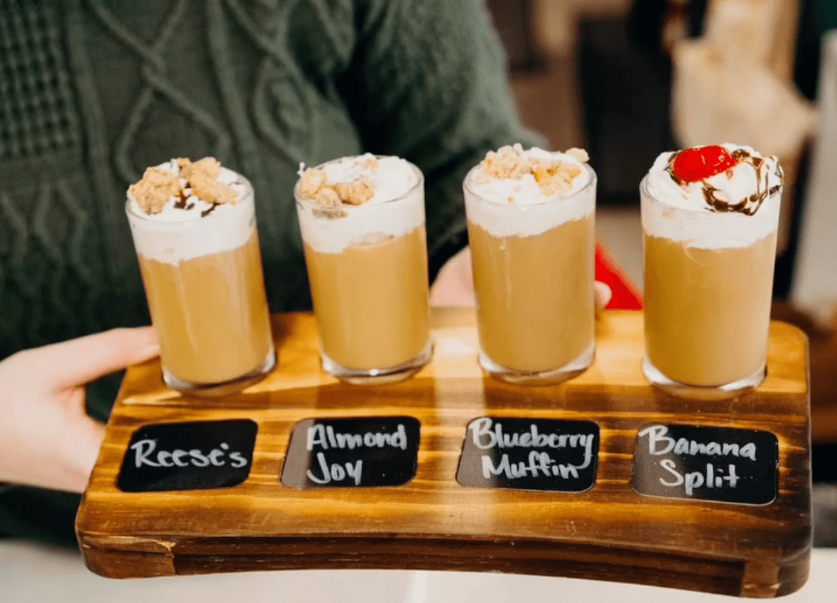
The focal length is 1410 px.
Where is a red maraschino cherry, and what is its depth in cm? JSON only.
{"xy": [701, 162], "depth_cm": 54.8}
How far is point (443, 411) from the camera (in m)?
0.600
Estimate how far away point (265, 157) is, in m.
0.687
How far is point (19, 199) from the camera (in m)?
0.655
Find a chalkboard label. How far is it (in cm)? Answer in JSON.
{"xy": [530, 453], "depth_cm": 57.0}
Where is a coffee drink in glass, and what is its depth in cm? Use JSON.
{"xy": [708, 267], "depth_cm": 55.8}
